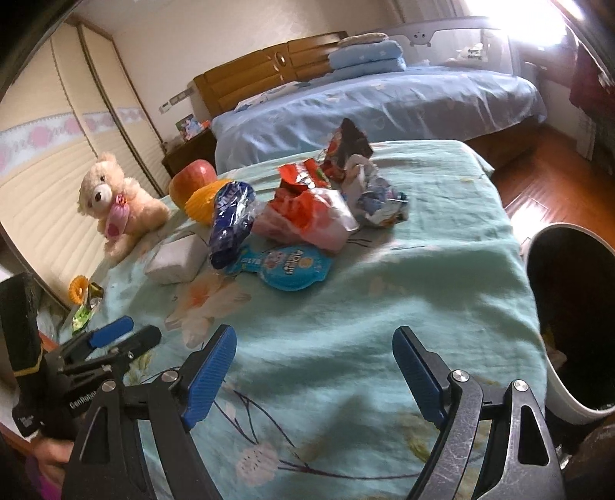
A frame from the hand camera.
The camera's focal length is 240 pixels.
the depth at the spot at pixel [250, 388]?

Estimated at 13.4 centimetres.

hey which is further back, the spot at pixel [223, 349] or the spot at pixel [457, 306]

The more distant is the spot at pixel [457, 306].

So how far away from us is the spot at pixel [276, 230] in this picture?

It's about 19.4 centimetres away.

